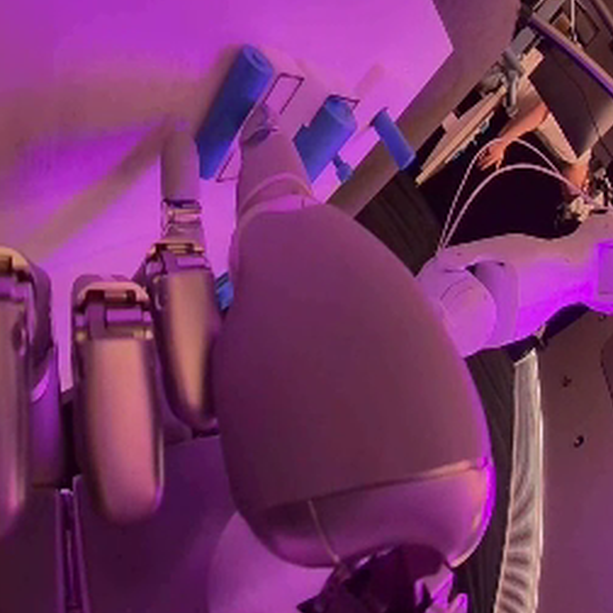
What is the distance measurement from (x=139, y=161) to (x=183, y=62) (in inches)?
1.53

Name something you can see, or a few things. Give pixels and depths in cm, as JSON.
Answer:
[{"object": "blue bar", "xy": [239, 108], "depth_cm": 11.3}]

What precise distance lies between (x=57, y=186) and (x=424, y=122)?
531mm

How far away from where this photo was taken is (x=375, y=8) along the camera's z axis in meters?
0.141

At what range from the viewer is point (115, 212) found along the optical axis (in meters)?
0.123

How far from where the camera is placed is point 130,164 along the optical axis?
108 millimetres

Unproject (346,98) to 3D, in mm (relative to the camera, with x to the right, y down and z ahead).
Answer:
(23, -84, 155)

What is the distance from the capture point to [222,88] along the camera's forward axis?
11.2 cm

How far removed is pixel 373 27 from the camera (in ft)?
0.506

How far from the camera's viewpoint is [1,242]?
3.20 inches

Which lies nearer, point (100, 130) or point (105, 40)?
point (105, 40)

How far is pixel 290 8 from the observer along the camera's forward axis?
103 mm

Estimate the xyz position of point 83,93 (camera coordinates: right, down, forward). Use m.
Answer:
(-0.062, -0.048, 0.069)

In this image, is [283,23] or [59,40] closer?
[59,40]

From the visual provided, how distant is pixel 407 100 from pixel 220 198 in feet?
0.754

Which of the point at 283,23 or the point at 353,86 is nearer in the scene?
the point at 283,23

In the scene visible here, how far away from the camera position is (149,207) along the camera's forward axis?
0.460ft

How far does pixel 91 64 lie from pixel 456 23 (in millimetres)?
307
